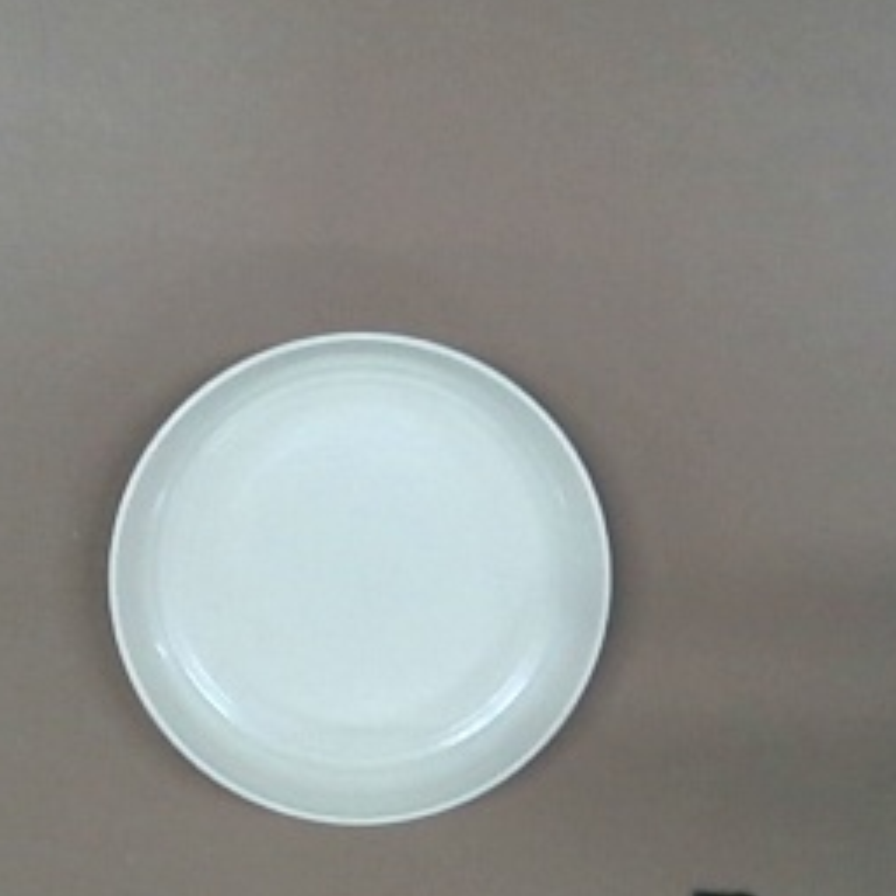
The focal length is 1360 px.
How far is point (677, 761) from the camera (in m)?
0.568
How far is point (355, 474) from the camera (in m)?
0.550
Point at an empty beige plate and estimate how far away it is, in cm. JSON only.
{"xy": [362, 579], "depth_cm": 55.5}
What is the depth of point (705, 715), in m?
0.566
